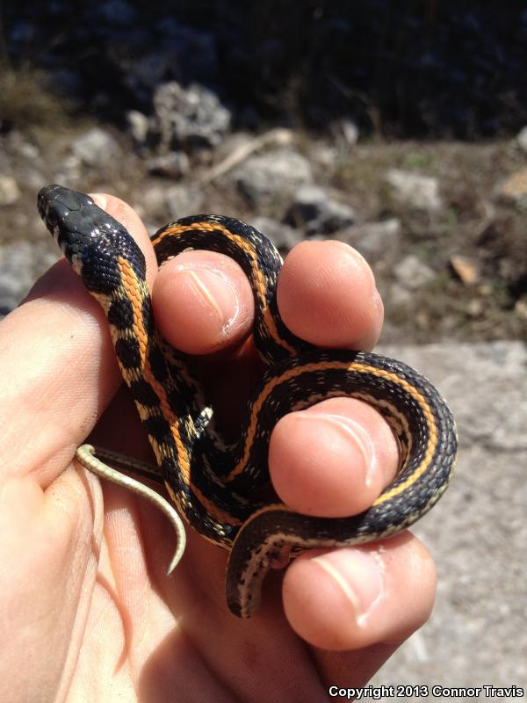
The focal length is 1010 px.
I'm trying to tell which is farther from the camera, the rock at 271,174 or point 394,547. Reply in plain English.

When the rock at 271,174 and point 394,547 are compared by camera distance, the farther is the rock at 271,174.

Give the depth of point 454,38 relative to the camera. I need it in cm. Reply in plain English.

In this image, the depth of point 454,38 is roughly 119.9 cm.

Looking at this photo, what's the depth of point 458,496? I need it in cm. Reply in plain English.

From the viewpoint of this photo, point 458,496 is 72.2 cm away.

Estimate the camera's range to point 323,33. I need it in cm. Reply in plain English.

Point 323,33 has a depth from the camera of 115.3 cm.

